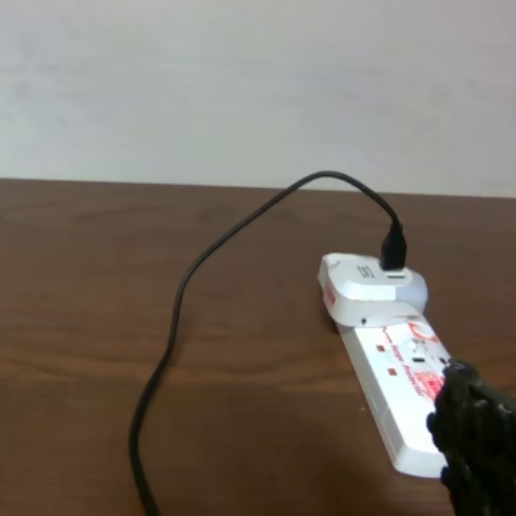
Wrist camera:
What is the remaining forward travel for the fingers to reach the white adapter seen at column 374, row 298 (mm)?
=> Estimated 210 millimetres.
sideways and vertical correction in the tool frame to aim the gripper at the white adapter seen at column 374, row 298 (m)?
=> Go 0.126 metres to the right and 0.090 metres down.
